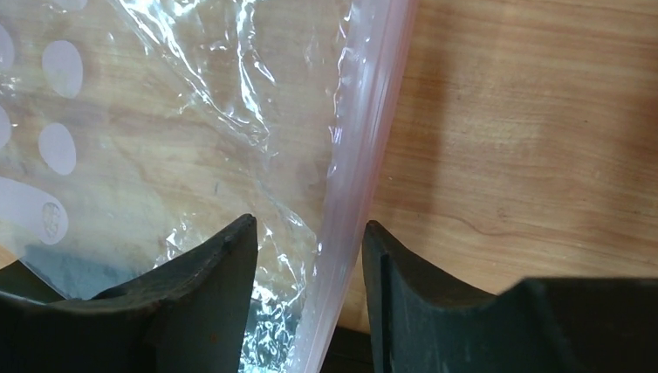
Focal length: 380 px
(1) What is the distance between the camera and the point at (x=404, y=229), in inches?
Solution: 6.9 inches
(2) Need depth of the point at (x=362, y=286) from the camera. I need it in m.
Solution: 0.191 meters
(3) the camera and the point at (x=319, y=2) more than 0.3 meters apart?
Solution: No
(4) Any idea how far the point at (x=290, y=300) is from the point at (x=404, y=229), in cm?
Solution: 7.1 centimeters
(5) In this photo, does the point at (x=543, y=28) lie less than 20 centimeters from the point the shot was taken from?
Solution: Yes
